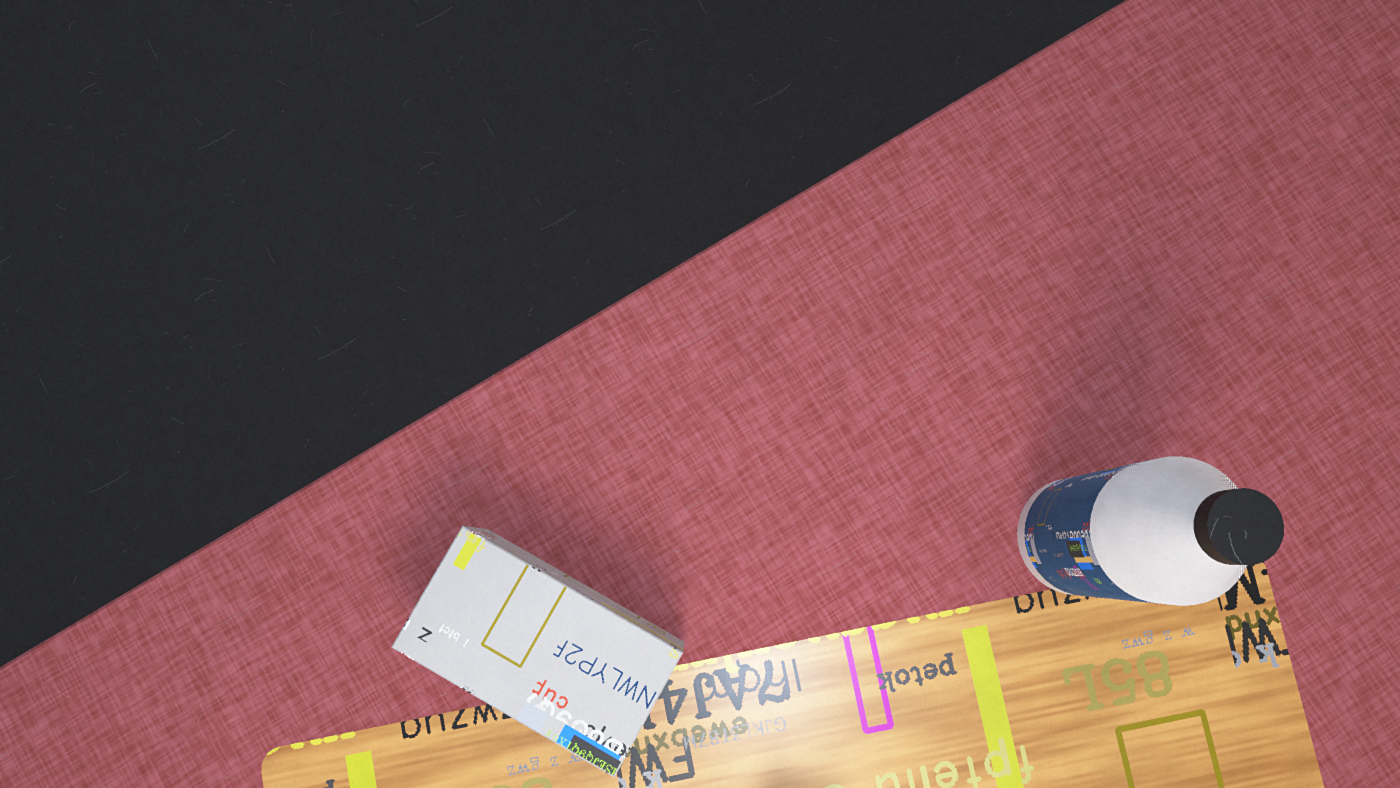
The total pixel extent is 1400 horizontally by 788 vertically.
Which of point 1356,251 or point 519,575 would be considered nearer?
point 519,575

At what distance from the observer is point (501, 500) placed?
2.168 ft

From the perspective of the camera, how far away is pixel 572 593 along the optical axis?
0.580 metres

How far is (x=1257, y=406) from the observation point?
26.32 inches

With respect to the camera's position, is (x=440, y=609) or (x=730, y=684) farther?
(x=730, y=684)

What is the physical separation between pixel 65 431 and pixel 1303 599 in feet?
5.133

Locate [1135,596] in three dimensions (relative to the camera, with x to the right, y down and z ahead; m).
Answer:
(0.199, 0.093, 0.529)

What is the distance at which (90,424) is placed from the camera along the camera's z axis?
5.318 ft

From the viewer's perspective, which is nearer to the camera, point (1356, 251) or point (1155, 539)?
point (1155, 539)

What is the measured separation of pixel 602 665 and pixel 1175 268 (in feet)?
1.321

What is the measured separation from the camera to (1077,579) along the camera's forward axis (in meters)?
0.581

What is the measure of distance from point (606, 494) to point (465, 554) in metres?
0.104

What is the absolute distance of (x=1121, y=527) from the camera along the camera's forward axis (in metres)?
0.506

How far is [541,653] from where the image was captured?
1.889 ft

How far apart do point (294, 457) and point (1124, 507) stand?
1.339 meters

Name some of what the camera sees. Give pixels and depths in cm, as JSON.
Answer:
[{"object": "box", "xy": [540, 647], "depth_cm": 57.6}]

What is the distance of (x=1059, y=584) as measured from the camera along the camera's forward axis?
24.50 inches

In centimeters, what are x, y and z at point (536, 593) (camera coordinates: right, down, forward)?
(-8.2, 10.0, 58.0)
